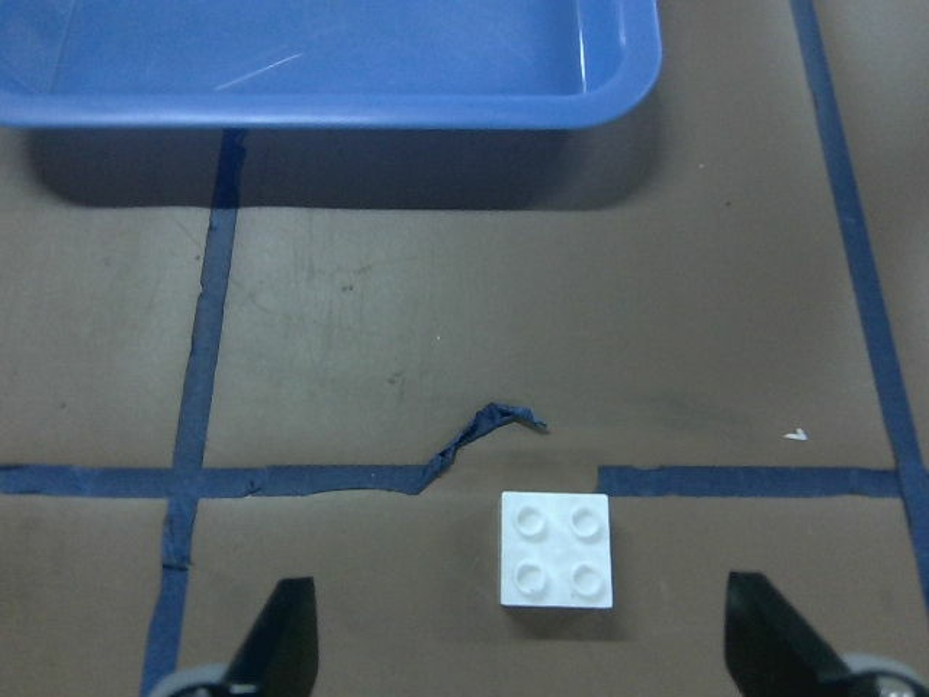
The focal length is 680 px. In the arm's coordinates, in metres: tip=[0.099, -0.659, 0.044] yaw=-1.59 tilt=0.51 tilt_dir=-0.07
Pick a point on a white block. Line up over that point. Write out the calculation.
White block: pixel (553, 533)
Where the gripper would land: (506, 598)
Offset right in the picture ≈ 0.014 m
Offset up in the picture ≈ 0.017 m
Picture right, in the arm's axes = (cos(yaw), sin(yaw)) = (cos(-1.59), sin(-1.59)) = (-0.019, -1.000)
Picture up, in the arm's axes = (-sin(yaw), cos(yaw)) = (1.000, -0.019)
Move = offset right · picture right + offset up · picture up = 0.014 · (-0.019, -1.000) + 0.017 · (1.000, -0.019) = (0.017, -0.014) m
New position = tip + move = (0.099, -0.659) + (0.017, -0.014) = (0.116, -0.673) m
Distance to move = √(0.017² + (-0.014)²) = 0.022 m
Lined up before the move (within 0.02 m)? 0.022 ≥ 0.02, so no
